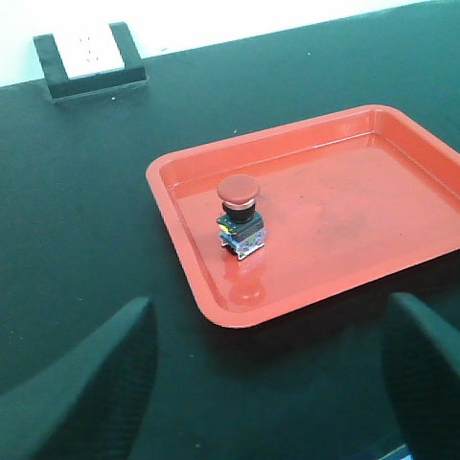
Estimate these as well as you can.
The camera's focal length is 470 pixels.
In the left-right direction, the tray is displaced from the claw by 0.11 m right.
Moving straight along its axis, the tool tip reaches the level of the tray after 0.39 m.
